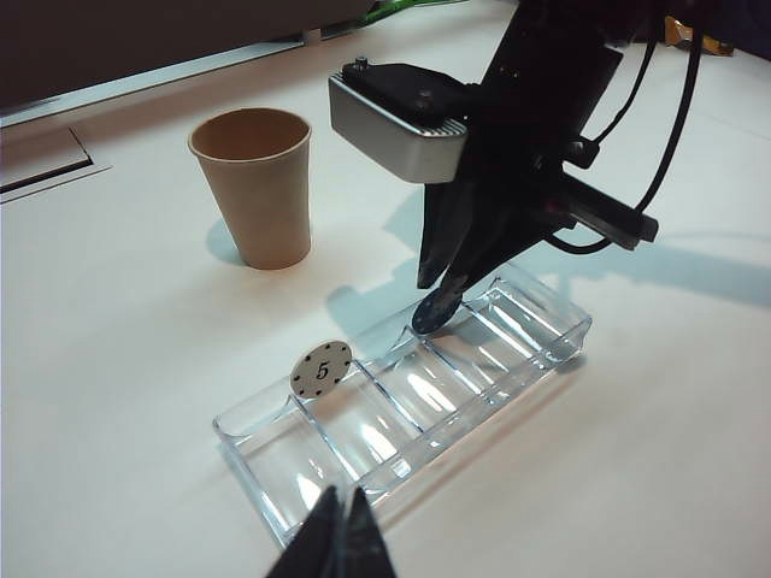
Input: How far does the hand have to reach forward to get level with the chip near (434, 311)?
Output: 21.5cm
Input: Operator check: the chip near (434, 311) left or right of TCP?
Output: Right
